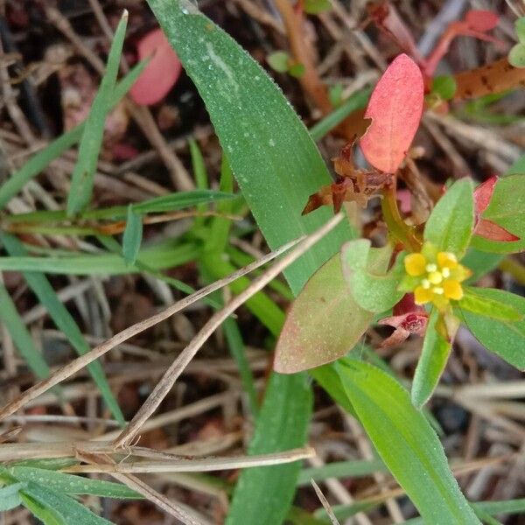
1. I'd like to know the width of the blade of grass with dew seen at [275, 210]. Tell me briefly.
I'd say 1.0 cm.
2. Give the 3D distance separating the leaf with red edge seen at [320, 322] and the dried stalk seen at [213, 327]. Tell me briefly.
Looks like 1.4 cm.
3. Okay, and how long is the dried stalk seen at [213, 327]? Tell me briefly.
I'd put the dried stalk seen at [213, 327] at 3.8 cm.
4. will need to grip the small red leaflet seen at [394, 115], how wide is it
Tell me briefly.
I'd put it at 0.6 cm.
5. Tell me how wide the leaf with red edge seen at [320, 322] is. Tell me briefly.
Around 0.9 cm across.
6. Which is the more distant of the green leaf seen at [95, 127] and the small red leaflet seen at [394, 115]? Tell me briefly.
The green leaf.
7. how far is it the small red leaflet seen at [394, 115] to the blade of grass with dew seen at [275, 210]
Tell me briefly.
Around 2.1 cm, point to point.
8. How much does the small red leaflet seen at [394, 115] measure along its longest side? Tell me briefly.
That's around 1.4 cm.
